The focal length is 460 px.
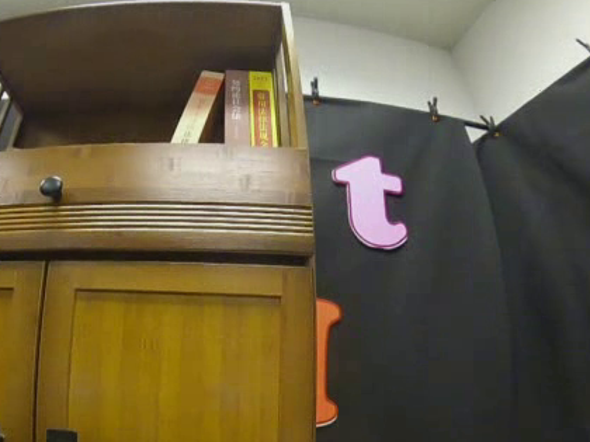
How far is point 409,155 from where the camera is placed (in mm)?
1228

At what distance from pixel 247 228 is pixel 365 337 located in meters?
0.599

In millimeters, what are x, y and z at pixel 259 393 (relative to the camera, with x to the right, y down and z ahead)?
(-32, 188, 404)

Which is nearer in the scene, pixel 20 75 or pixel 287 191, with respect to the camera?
pixel 287 191

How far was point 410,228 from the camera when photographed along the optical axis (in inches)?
43.85

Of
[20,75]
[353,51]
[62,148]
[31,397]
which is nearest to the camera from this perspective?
[31,397]

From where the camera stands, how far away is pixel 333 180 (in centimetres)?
114.0

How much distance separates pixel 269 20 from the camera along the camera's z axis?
2.477 feet

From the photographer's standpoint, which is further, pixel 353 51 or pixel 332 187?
pixel 353 51

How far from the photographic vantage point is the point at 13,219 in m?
0.437

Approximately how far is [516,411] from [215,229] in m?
0.950

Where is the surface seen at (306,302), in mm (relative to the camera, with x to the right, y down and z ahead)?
(13, 93, 450)

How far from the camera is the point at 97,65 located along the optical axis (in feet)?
2.709

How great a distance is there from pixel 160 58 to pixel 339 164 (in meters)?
0.537

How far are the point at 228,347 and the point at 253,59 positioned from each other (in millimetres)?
670

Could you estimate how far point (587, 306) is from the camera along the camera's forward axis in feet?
2.893

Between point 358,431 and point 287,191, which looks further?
point 358,431

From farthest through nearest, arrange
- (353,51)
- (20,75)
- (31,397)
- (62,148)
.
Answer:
1. (353,51)
2. (20,75)
3. (62,148)
4. (31,397)

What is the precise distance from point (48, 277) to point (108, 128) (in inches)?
25.41

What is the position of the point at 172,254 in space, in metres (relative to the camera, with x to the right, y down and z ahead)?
(-0.130, 0.039, 0.465)

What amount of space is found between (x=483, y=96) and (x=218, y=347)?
213.0cm

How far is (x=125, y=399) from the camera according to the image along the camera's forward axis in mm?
380

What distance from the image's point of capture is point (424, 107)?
1392 mm
